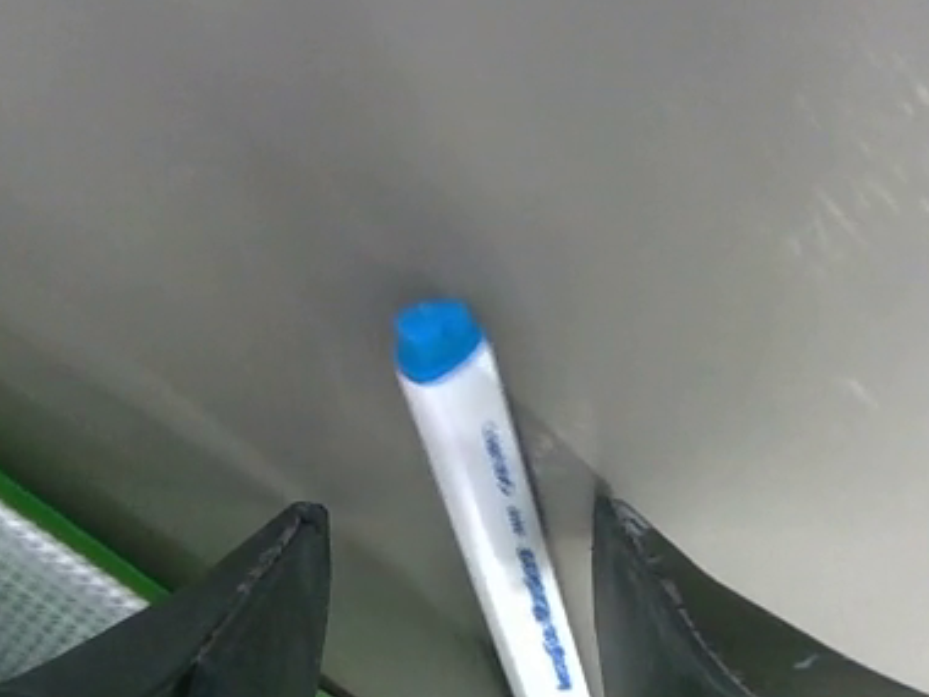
Estimate depth: the blue cap @ (441, 333). Reply in plain English.
It's about 12.8 centimetres away.
How far left or right of the fingertips is the blue cap @ (441, 333)? Reply in plain English.
For the blue cap @ (441, 333): 0.2 centimetres to the left.
